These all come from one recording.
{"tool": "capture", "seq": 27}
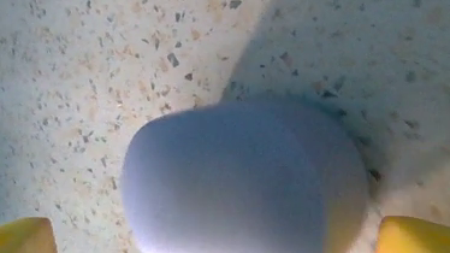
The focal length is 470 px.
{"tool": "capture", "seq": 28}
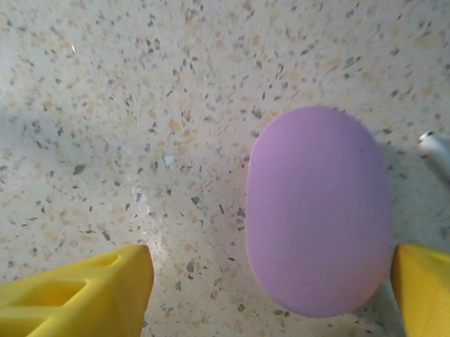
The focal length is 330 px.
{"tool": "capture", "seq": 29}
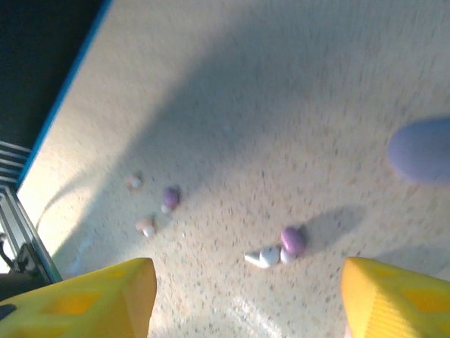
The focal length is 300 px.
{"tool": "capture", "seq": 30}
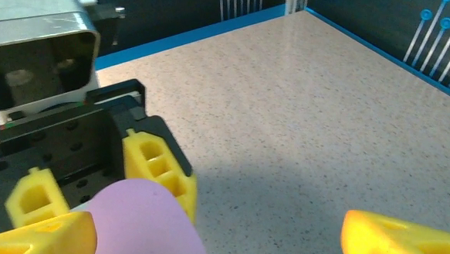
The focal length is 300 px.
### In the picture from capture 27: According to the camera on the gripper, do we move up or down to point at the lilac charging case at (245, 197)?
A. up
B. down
A. up

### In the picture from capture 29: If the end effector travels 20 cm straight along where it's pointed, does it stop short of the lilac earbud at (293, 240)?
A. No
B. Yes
A. No

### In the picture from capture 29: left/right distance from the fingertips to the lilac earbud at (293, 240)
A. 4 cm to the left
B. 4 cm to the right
B. 4 cm to the right

